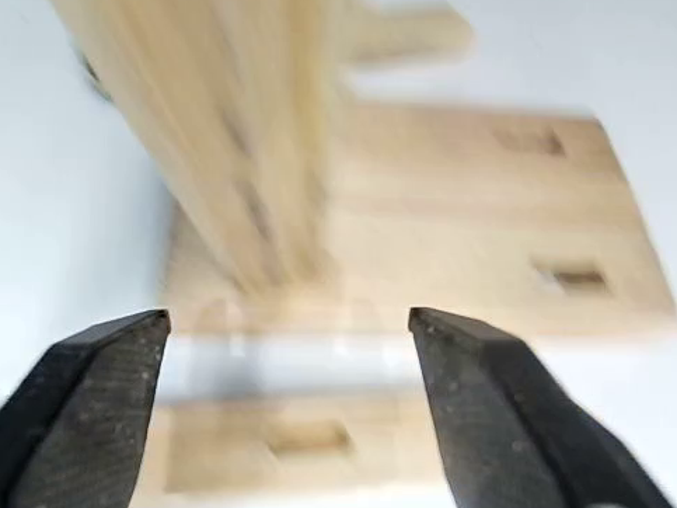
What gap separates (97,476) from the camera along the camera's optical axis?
0.064 metres

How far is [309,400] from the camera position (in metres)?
0.150

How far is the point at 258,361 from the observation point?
0.516 feet

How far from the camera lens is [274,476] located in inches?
5.27

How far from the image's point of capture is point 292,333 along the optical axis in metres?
0.164

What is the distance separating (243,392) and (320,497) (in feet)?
0.147

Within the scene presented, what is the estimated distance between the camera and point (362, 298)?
17.2 cm

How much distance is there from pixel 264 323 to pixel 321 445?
0.166 feet

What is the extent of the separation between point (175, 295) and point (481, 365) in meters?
0.128

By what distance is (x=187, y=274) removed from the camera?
0.552 feet

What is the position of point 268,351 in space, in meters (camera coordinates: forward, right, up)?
(0.160, -0.027, -0.038)

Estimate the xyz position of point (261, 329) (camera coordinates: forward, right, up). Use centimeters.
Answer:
(16.3, -3.0, -2.9)

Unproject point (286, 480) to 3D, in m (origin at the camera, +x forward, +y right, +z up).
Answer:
(0.134, -0.017, -0.075)

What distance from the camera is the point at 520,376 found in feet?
0.215

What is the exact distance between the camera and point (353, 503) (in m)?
0.134
